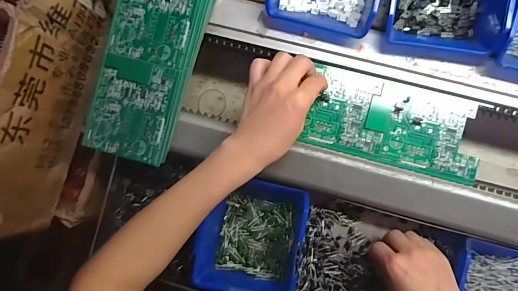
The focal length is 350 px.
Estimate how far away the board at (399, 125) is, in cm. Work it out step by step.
Endpoints: (306, 117), (478, 159)
Actual size ≈ 20.4 cm
Size in the image = √((478 − 306)² + (159 − 117)²) = 177 px
Distance = focal length × actual size ÷ size in the image = 350 × 20.4 ÷ 177 = 40.3 cm
